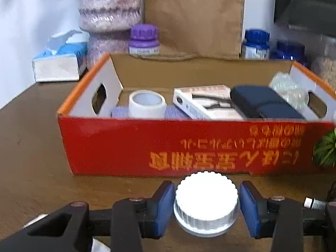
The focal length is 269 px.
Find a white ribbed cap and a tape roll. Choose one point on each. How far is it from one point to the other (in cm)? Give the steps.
White ribbed cap: at (206, 201), depth ≈ 13.7 cm
Tape roll: at (147, 104), depth ≈ 36.9 cm
Gap in the image plane ≈ 10.7 cm
Depth gap = 36.9 − 13.7 = 23.2 cm
Straight-line distance = √(gap in the image plane² + depth gap²) = √(10.7² + 23.2²) = 25.5 cm
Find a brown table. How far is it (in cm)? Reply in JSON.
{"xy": [12, 147], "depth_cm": 28.0}
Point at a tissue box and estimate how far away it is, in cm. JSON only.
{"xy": [61, 56], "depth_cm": 45.9}
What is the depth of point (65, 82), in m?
0.479
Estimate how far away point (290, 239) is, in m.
0.072
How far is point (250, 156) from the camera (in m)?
0.265
